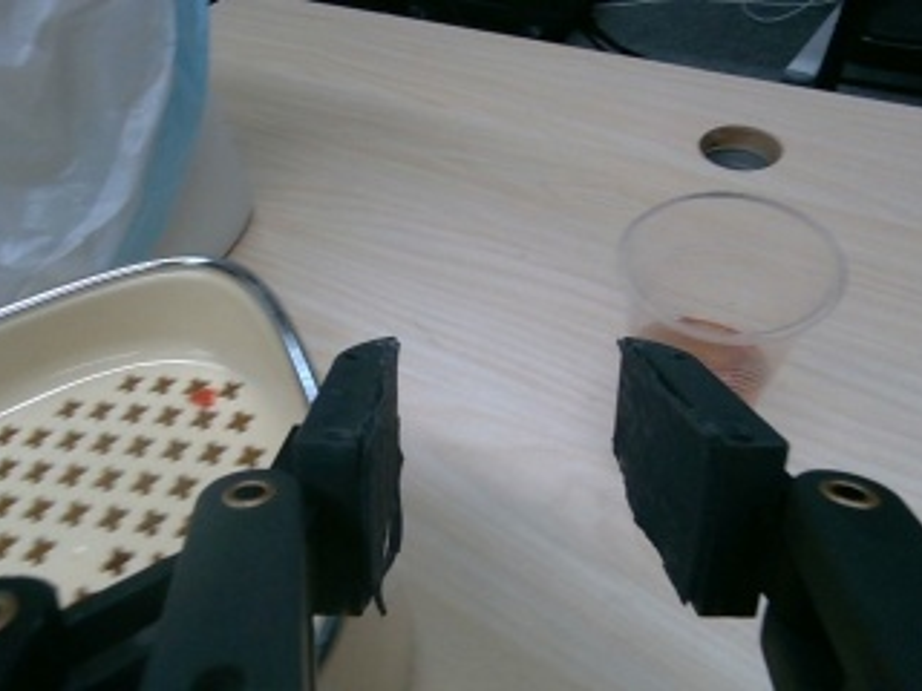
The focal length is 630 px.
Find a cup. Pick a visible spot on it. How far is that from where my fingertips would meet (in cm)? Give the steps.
Where the fingertips would meet: at (503, 381), depth ≈ 11.2 cm
Cup: at (733, 266), depth ≈ 24.4 cm
Ahead = object depth - fingertip depth = 24.4 - 11.2 = 13.2 cm
Right of the fingertips ≈ 10.0 cm
Down from the fingertips ≈ -3.7 cm
Distance = √(ahead² + right² + down²) = √(13.2² + 10.0² + (-3.7)²) = 17.0 cm
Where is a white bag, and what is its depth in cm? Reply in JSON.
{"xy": [24, 102], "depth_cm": 23.9}
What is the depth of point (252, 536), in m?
0.06
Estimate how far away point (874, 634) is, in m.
0.05
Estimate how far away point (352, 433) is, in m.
0.07
